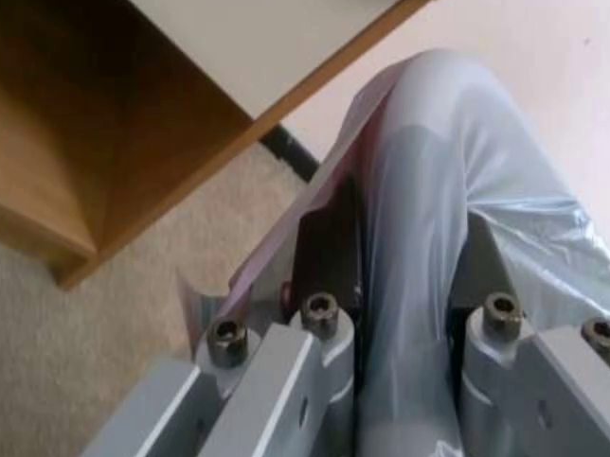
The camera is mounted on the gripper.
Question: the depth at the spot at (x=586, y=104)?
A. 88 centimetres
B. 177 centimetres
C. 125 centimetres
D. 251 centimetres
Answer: A.

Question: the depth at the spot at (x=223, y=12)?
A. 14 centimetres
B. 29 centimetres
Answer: B.

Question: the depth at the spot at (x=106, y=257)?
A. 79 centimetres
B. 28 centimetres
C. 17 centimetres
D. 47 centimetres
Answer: D.

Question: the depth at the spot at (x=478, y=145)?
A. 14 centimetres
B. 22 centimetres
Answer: A.

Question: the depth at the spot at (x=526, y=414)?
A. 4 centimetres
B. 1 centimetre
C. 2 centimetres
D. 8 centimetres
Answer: D.

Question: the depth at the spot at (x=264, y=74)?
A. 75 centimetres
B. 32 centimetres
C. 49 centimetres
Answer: B.

